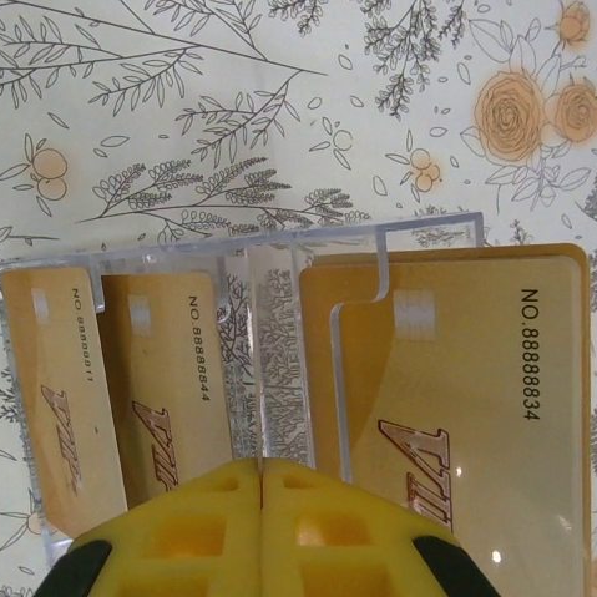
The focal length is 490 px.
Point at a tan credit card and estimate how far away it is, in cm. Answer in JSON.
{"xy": [465, 367], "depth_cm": 9.4}
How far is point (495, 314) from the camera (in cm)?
8.9
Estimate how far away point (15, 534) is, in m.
0.164
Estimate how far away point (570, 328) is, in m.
0.083
